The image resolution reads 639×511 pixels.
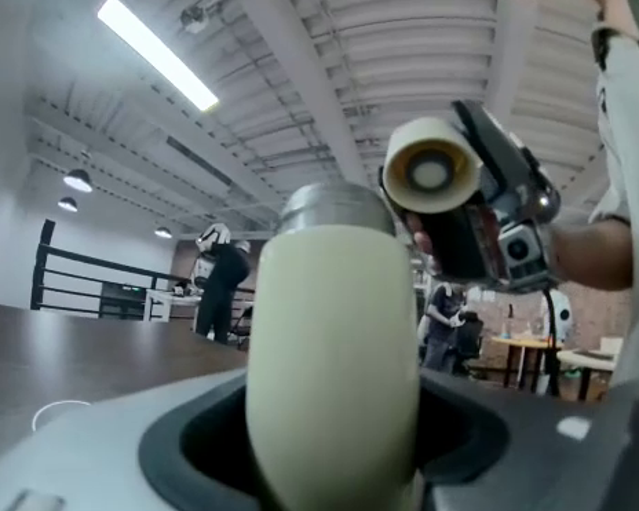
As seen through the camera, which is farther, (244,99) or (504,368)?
(504,368)

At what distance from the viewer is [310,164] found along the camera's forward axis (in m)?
2.811

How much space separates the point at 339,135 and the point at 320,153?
2.067 ft

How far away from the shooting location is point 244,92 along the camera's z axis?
1.729m

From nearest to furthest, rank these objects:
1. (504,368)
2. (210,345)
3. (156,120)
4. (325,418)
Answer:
(325,418), (210,345), (156,120), (504,368)

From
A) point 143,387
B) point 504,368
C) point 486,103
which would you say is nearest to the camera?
point 143,387

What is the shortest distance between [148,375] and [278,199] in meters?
3.716

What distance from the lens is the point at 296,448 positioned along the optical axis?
52 millimetres

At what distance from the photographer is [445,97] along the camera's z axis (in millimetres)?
1429

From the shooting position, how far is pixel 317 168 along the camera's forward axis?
288.9 cm

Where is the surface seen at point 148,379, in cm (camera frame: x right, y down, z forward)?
(-36.1, 25.4, 31.7)

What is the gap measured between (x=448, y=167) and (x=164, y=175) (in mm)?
4406

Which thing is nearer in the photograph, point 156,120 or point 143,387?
point 143,387

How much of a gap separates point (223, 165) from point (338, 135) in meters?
1.660

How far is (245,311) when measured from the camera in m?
2.322

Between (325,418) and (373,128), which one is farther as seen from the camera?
(373,128)

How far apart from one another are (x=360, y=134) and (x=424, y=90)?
0.848 meters

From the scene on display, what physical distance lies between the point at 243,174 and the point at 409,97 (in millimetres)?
2429

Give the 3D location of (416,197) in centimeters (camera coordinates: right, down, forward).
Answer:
(6.2, -3.8, 12.4)

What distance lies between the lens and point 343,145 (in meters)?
2.101

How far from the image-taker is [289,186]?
3.475 m

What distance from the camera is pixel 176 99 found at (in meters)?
1.756

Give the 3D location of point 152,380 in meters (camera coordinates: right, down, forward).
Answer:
(-0.350, 0.255, 0.317)
